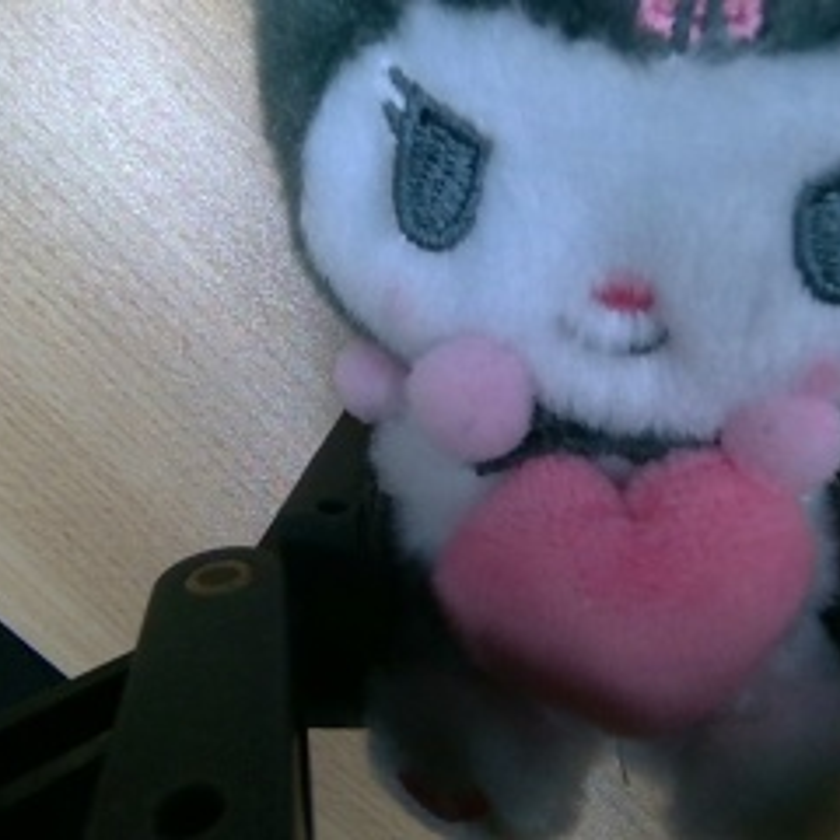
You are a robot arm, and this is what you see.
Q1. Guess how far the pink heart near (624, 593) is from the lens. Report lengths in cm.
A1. 6.4cm.

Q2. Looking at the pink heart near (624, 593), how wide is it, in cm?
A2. 2.8cm.

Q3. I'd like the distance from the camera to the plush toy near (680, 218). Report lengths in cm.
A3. 5.6cm.

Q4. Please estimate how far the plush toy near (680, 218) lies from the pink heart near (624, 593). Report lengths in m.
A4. 0.031m.

